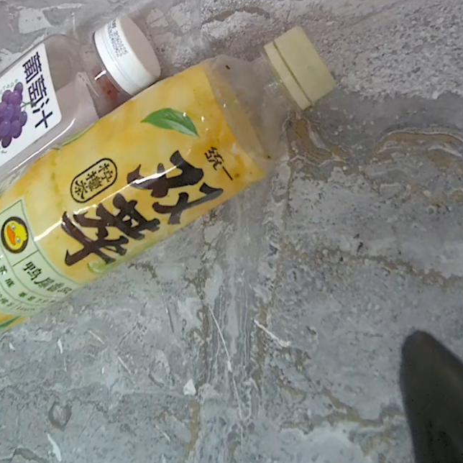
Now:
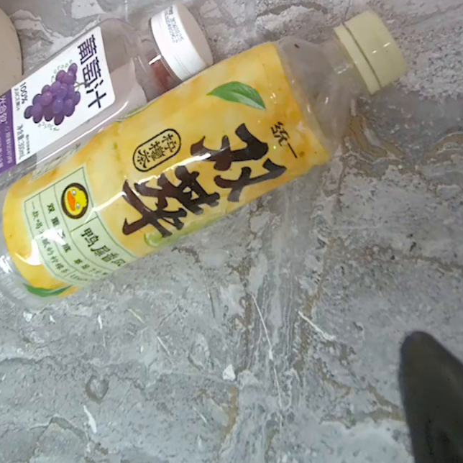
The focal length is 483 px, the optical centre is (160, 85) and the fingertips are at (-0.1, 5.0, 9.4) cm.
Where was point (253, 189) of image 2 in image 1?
[193, 211]
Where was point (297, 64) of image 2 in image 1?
[228, 86]
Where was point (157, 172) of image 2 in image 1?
[95, 202]
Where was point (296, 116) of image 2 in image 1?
[229, 139]
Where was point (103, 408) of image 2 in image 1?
[66, 435]
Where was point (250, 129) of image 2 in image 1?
[184, 156]
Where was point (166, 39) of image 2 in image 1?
[110, 53]
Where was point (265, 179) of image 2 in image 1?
[203, 201]
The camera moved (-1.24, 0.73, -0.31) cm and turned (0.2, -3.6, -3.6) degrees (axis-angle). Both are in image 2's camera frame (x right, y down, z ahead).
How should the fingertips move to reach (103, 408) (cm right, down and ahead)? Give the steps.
Match in image 1: (66, 435)
Lens distortion: small, but non-square pixels can throw off triangulation
Depth ≈ 24.3 cm
Right of the camera ≈ -2.8 cm
Down from the camera ≈ 15.3 cm
From the fingertips = (right, down, depth) - fingertips = (-2.8, 15.3, 24.3) - (-0.1, 5.0, 9.4) = (-2.7, 10.3, 14.9) cm
Would the fingertips close on that exact spot? no
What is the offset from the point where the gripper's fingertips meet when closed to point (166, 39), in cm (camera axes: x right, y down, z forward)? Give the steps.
Match in image 1: (110, 53)
Lens distortion: small
Corrected for the turn = (110, 53) rotated by (-0.2, 3.6, 3.6) degrees = (143, 53)
Parallax in x = 143 - 166 = -23 px
Pixels from centre = 143 - 160 = -17 px
Depth = (focal length * move right - pixels from centre * move ahead) / parallax = (483 * (-1.24) - (-17) * (-0.31)) / (-23) = (-598.92 - 5.27) / (-23) = -604.19 / (-23) = 26.3 cm
Right of the camera = (x - centre x) * depth / focal length = (166 - 160) * 26.3 / 483 = 0.3 cm
Down from the camera = (y - centre y) * depth / focal length = (39 - 85) * 26.3 / 483 = -2.5 cm
From the fingertips = (right, down, depth) - fingertips = (0.3, -2.5, 26.3) - (-0.1, 5.0, 9.4) = (0.4, -7.5, 16.9) cm
Would the fingertips close on that exact spot? no
